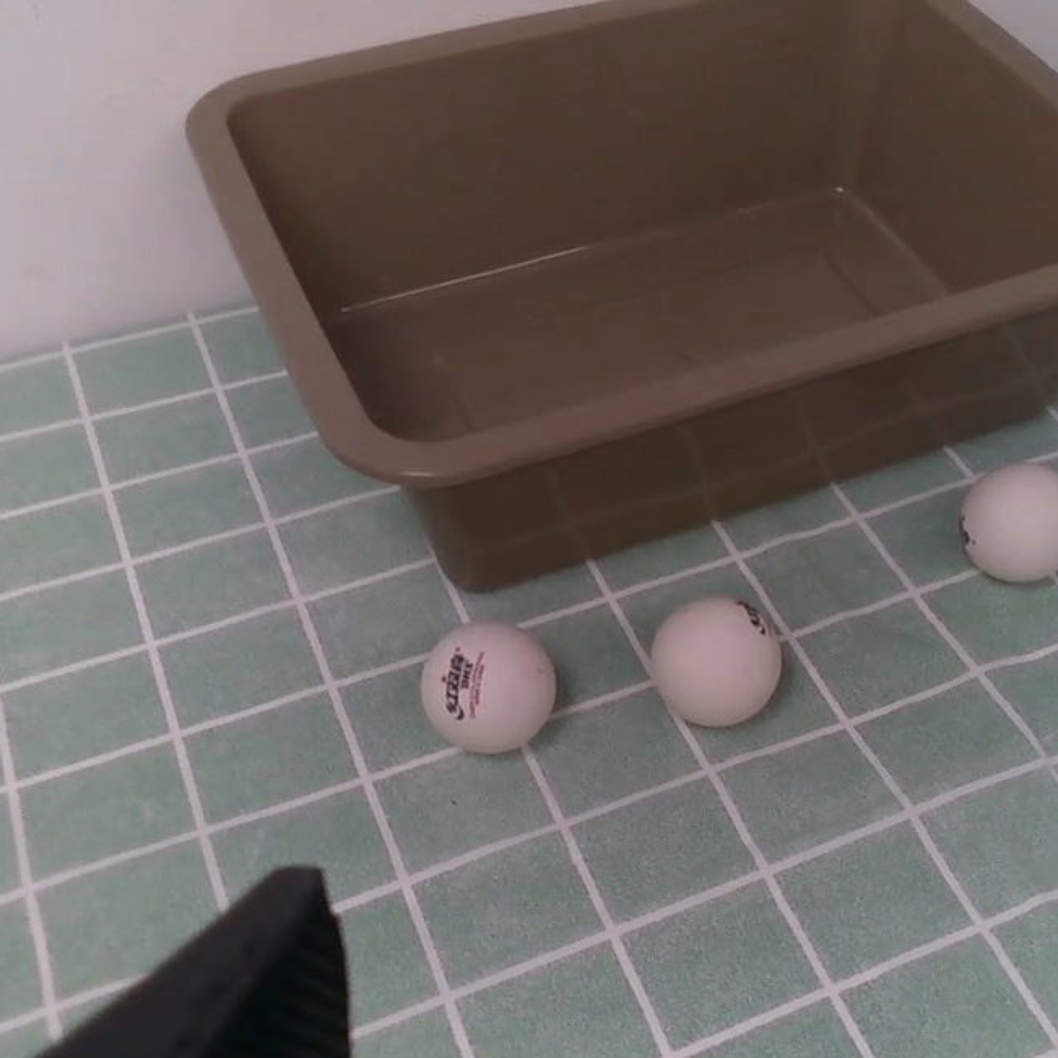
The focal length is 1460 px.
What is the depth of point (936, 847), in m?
0.43
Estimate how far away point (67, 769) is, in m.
0.44
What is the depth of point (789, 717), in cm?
45.7
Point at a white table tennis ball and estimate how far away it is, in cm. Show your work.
Pixel: (717, 644)
Opposite edges: (650, 662), (780, 662)
Size in pixels = 780 − 650 = 130 px
Actual size ≈ 3.9 cm
Distance from the camera = focal length × actual size ÷ size in pixels = 1460 × 3.9 ÷ 130 = 43.8 cm
